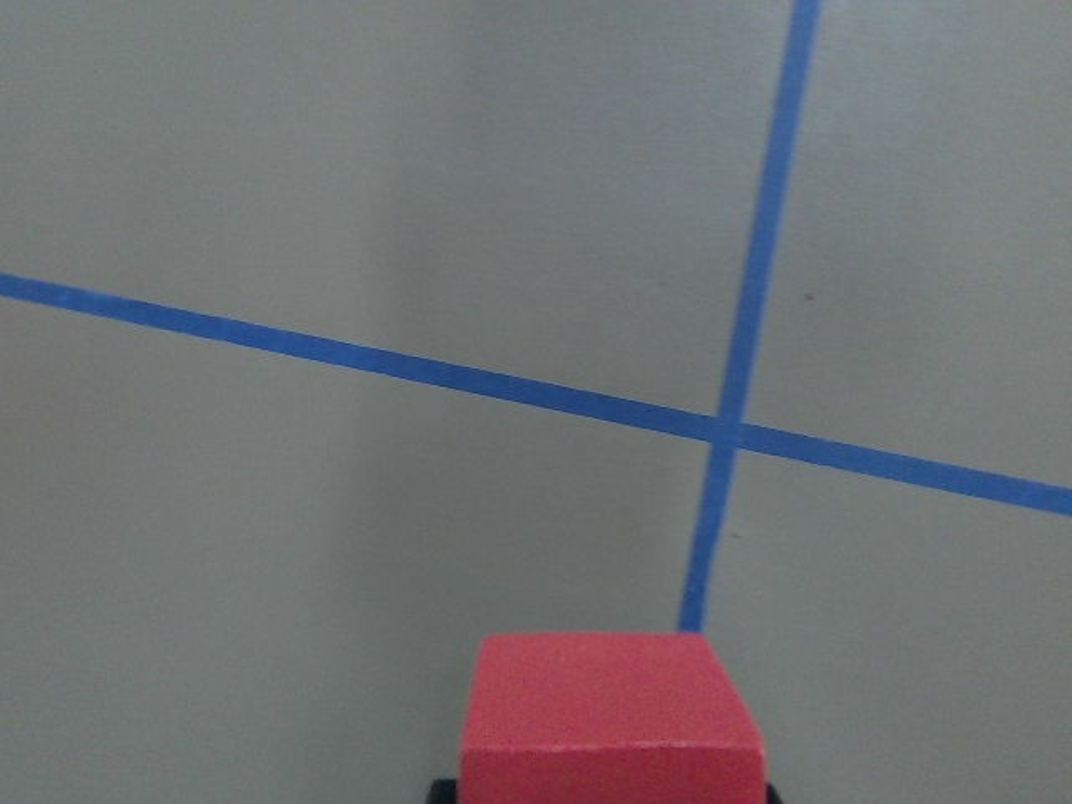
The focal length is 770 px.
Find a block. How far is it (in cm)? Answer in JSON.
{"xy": [578, 719], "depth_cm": 13.5}
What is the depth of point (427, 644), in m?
0.320
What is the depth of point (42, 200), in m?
0.336
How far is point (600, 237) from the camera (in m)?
0.306
